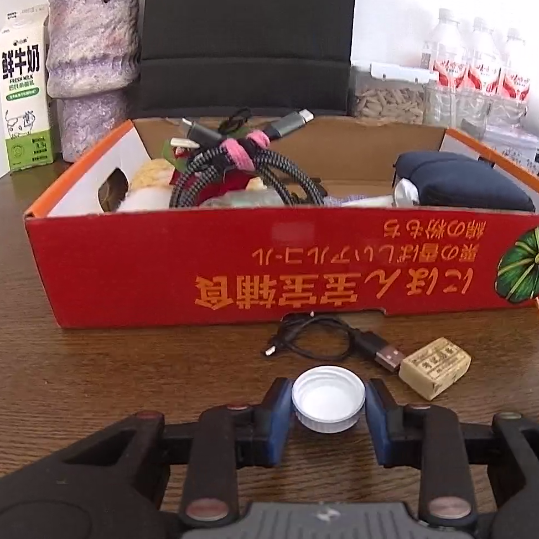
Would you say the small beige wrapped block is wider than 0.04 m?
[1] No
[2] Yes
1
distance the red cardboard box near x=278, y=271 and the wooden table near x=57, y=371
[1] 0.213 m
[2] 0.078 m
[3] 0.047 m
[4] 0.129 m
4
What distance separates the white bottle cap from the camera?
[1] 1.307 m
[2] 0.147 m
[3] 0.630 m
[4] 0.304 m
2
